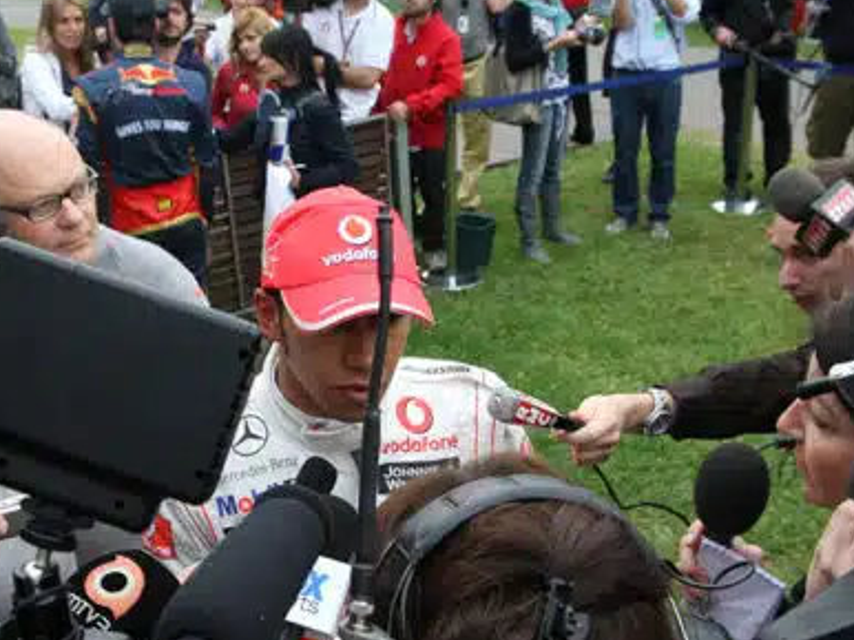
is the red and white cap seen at (339, 262) thinner than 0.4 meters across
(yes/no)
yes
Tell me the distance from the camera to the red and white cap seen at (339, 262). (in metres)
1.30
